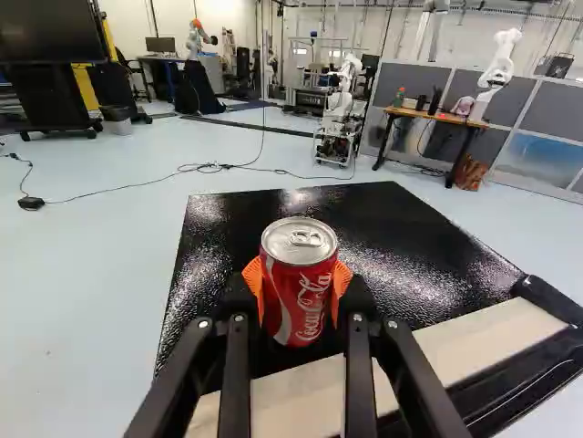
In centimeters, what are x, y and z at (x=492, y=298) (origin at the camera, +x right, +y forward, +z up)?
(24.2, 27.3, -8.9)

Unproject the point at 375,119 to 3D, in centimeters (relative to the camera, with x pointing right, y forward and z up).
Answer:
(106.5, 309.6, 154.3)

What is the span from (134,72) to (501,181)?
805.8 cm

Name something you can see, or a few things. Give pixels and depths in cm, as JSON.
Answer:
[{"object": "red drink can", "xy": [305, 296], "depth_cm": 16.4}]

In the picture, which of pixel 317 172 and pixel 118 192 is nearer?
pixel 118 192

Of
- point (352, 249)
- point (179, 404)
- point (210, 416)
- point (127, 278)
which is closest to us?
point (179, 404)

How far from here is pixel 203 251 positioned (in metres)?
0.328

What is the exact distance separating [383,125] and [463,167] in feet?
3.800

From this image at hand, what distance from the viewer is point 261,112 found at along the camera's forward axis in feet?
17.916

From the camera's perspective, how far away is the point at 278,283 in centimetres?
16.0

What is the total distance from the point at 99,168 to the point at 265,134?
246.4 centimetres

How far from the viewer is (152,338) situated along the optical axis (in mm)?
935

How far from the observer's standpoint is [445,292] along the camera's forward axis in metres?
0.277

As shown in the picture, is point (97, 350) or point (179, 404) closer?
point (179, 404)

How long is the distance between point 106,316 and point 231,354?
51.30 inches

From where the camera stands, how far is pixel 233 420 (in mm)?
79

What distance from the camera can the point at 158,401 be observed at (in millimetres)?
84

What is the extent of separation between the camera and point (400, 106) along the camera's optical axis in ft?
8.979
